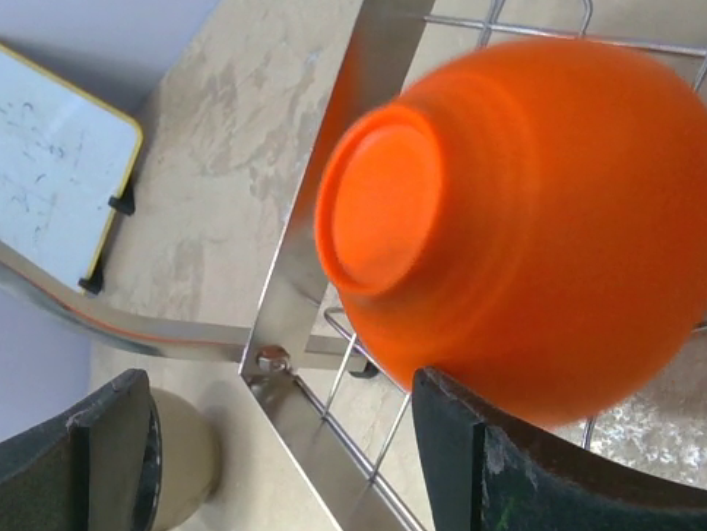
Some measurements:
I need the approach-axis distance from the fingertips to the orange bowl at [523, 224]. Give it in centimetres.
0.5
Which way is the orange bowl at [523, 224] from the fingertips, left or right, and how far, in centimetres?
right by 5.0
